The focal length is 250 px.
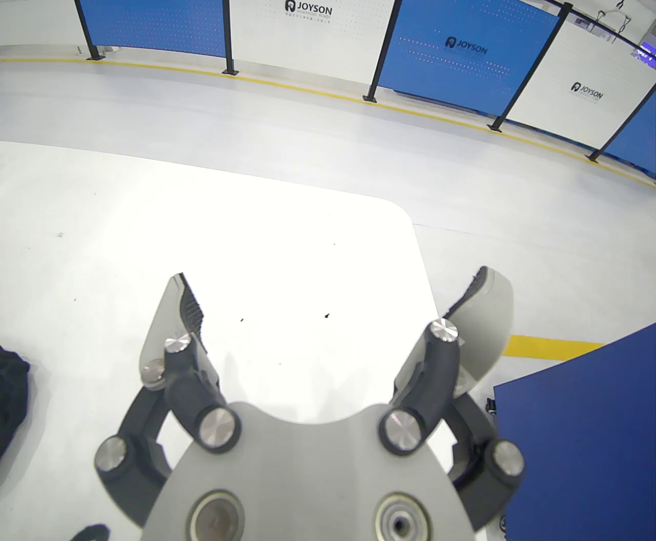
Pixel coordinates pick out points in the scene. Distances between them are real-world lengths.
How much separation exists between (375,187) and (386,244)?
129.3 cm

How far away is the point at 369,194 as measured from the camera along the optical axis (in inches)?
58.77

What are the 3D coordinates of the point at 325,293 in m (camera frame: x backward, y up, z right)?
(-0.297, -0.037, 0.010)

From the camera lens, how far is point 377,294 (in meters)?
0.31

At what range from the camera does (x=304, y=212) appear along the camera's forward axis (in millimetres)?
379

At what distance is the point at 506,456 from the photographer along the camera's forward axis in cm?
6.3

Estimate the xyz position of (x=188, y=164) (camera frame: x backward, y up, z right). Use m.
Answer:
(-1.418, 0.574, -0.745)

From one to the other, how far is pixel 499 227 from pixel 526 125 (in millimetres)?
2075

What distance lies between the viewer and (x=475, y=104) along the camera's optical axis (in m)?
2.37

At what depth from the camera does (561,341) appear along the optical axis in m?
1.06

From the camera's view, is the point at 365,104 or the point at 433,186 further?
the point at 365,104

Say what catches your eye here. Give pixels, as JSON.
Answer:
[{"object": "dark blue box", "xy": [579, 435]}, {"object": "lock", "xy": [13, 389]}]

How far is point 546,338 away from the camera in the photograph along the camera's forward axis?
3.472 ft

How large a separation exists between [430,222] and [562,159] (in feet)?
8.01

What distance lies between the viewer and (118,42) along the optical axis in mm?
2099

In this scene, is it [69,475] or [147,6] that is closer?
[69,475]

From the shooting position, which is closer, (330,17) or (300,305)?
(300,305)

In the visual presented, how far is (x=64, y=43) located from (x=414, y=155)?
3414 mm
